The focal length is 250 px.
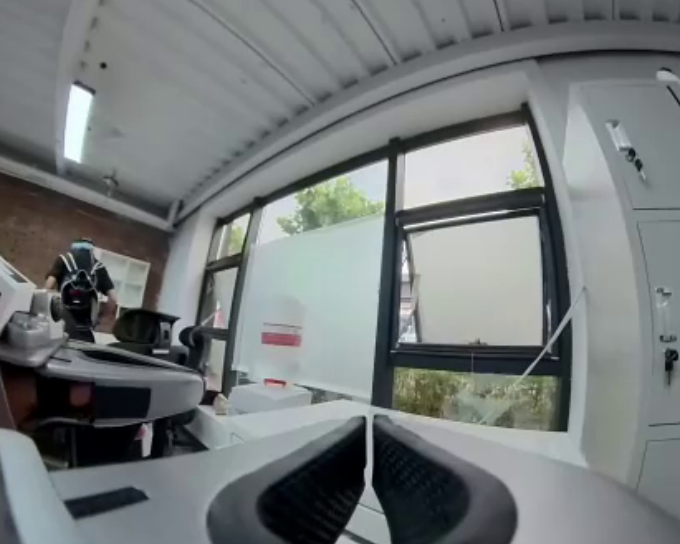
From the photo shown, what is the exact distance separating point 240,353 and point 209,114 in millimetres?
2183

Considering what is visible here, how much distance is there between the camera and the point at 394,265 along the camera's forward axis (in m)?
1.43

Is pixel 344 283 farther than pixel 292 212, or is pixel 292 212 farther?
pixel 292 212

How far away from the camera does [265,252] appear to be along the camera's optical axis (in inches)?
95.13

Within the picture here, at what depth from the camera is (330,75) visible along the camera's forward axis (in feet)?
5.23

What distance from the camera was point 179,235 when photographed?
336.8 cm

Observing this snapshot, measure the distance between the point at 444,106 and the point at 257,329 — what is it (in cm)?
172.7

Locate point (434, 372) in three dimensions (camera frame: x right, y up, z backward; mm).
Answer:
(505, -548, -1220)

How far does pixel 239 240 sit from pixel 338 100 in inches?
73.10

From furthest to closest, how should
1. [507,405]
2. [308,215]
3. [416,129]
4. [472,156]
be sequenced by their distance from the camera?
[308,215] > [416,129] > [472,156] > [507,405]

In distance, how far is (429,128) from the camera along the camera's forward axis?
5.187 ft

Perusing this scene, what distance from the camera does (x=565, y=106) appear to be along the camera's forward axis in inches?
31.72

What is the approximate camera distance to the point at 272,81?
1.67 meters

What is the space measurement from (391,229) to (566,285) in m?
1.00

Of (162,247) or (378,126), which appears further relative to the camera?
(162,247)

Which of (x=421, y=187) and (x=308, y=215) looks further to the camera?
(x=308, y=215)

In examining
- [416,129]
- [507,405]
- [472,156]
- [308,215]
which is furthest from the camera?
[308,215]

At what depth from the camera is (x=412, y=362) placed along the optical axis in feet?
3.97

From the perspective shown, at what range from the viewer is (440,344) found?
1.17 meters

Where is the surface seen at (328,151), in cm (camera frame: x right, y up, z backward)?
(-10.9, 98.6, -196.4)

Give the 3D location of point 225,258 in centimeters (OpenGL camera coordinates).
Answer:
(-132.7, 16.5, -283.0)

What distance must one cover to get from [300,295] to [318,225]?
598 millimetres

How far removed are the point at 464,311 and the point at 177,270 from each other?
3.33m
